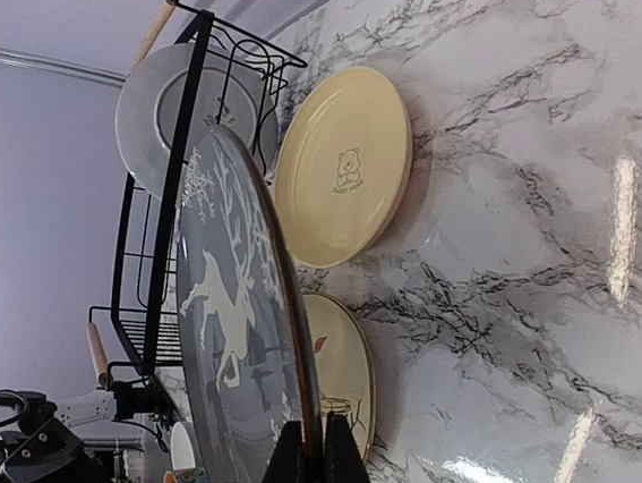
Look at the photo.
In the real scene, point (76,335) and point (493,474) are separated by 101.7 centimetres, point to point.
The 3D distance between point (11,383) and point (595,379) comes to 117.7 centimetres.
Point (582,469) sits 16.9 centimetres from the camera.
